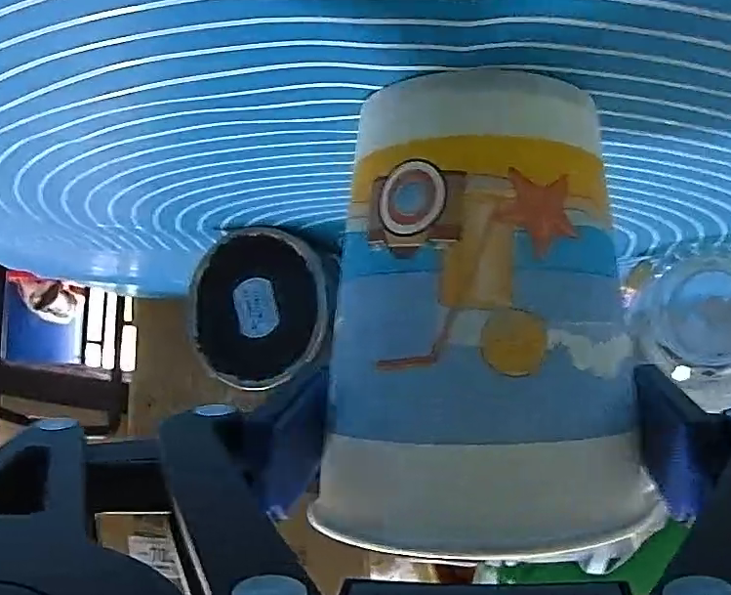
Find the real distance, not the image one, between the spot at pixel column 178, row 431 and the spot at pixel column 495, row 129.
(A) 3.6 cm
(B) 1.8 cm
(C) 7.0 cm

(C) 7.0 cm

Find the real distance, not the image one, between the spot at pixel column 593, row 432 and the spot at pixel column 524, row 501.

1.6 cm.

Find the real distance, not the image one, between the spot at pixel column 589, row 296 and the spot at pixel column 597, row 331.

0.6 cm.

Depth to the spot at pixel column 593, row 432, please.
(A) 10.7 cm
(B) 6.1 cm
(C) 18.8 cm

(A) 10.7 cm

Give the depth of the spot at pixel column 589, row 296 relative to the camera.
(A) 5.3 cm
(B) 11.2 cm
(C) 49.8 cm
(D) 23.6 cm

(B) 11.2 cm

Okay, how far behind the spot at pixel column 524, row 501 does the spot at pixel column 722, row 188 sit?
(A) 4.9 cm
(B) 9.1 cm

(B) 9.1 cm

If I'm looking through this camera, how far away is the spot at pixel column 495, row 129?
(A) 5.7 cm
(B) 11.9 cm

(B) 11.9 cm

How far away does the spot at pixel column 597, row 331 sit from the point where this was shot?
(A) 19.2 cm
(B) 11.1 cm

(B) 11.1 cm

